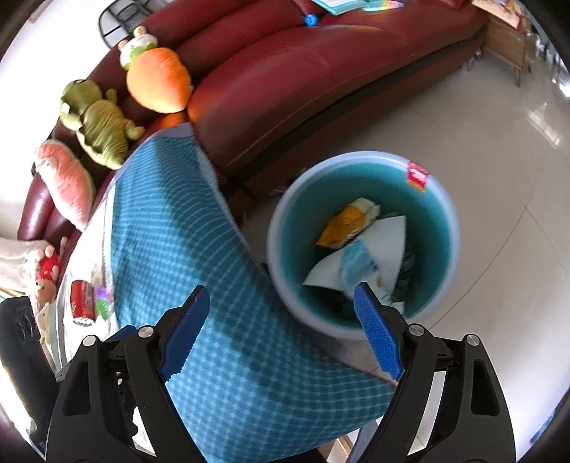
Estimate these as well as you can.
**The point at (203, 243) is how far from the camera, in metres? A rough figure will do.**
The point at (203, 243) is at a depth of 0.26 metres.

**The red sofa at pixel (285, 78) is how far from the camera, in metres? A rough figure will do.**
The red sofa at pixel (285, 78) is at a depth of 0.46 metres.

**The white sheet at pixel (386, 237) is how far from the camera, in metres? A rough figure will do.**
The white sheet at pixel (386, 237) is at a depth of 0.29 metres.

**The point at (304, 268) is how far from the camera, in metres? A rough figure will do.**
The point at (304, 268) is at a depth of 0.32 metres.

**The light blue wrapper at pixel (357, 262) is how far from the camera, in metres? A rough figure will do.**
The light blue wrapper at pixel (357, 262) is at a depth of 0.24 metres.

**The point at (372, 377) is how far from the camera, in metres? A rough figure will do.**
The point at (372, 377) is at a depth of 0.18 metres.

